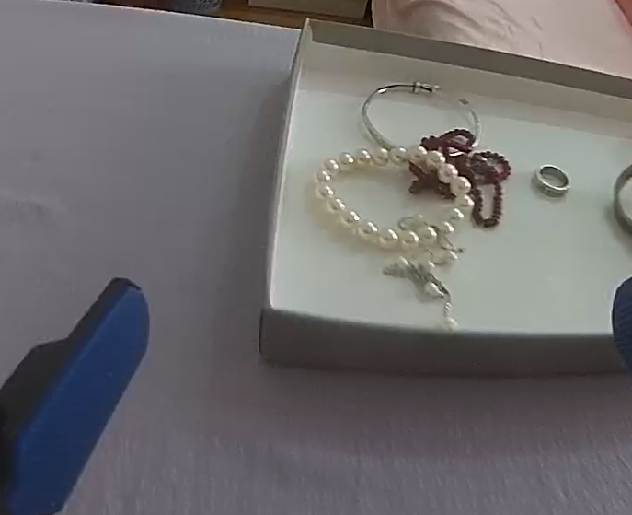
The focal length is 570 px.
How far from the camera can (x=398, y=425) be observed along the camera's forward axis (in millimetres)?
201

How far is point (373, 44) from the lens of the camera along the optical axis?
0.326m

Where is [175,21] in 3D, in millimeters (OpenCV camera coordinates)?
(-101, -158, 360)

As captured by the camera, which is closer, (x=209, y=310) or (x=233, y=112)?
(x=209, y=310)

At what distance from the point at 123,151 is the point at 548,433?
233 millimetres

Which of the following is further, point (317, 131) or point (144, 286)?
point (317, 131)

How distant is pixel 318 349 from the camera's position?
199mm

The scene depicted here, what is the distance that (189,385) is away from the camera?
201 mm

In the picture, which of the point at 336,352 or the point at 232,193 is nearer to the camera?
the point at 336,352

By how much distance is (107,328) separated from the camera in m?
0.097

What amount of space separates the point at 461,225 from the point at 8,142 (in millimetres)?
237

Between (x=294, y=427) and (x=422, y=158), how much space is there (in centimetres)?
15.0

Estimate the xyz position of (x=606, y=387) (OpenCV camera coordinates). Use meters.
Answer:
(0.121, 0.062, 0.217)

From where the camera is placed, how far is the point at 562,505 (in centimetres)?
18.2

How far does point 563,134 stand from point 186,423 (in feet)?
0.923

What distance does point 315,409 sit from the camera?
20.2cm

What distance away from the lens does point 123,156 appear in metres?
0.270
